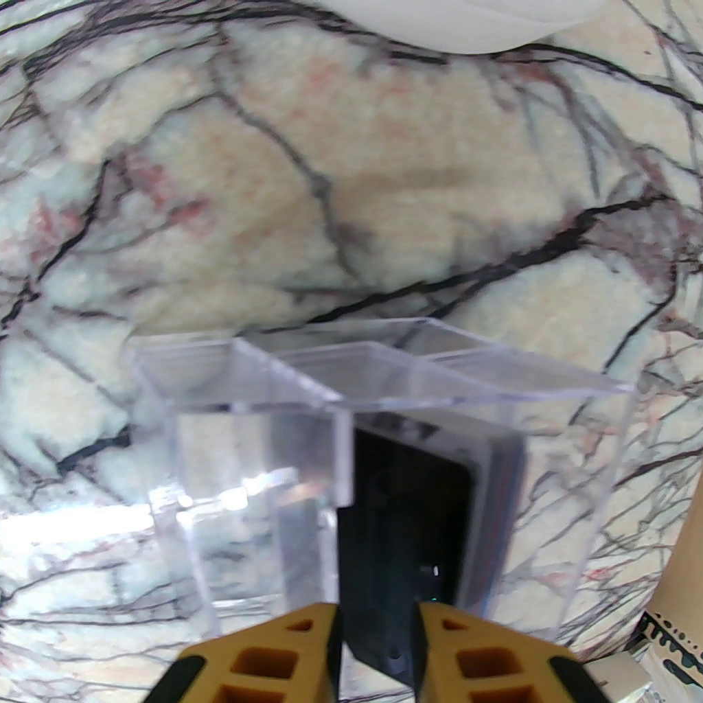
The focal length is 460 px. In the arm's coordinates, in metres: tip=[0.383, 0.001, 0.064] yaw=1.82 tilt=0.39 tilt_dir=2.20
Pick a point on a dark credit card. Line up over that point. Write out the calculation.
Dark credit card: at (404, 522)
Going straight down, the gripper lands at: (382, 567)
Error right in the picture ≈ 0.004 m
Error up in the picture ≈ 0.012 m
Picture right, in the arm's axes = (cos(yaw), sin(yaw)) = (cos(1.82), sin(1.82)) = (-0.247, 0.969)
Picture up, in the arm's axes = (-sin(yaw), cos(yaw)) = (-0.969, -0.247)
Move = error right × picture right + error up × picture up = 0.004 × (-0.247, 0.969) + 0.012 × (-0.969, -0.247) = (-0.013, 0.001) m
Goal = tip + move = (0.383, 0.001) + (-0.013, 0.001) = (0.370, 0.002) m
Distance to move = √((-0.013)² + 0.001²) = 0.013 m
Lined up already (within 0.02 m)? 0.013 < 0.02, so yes
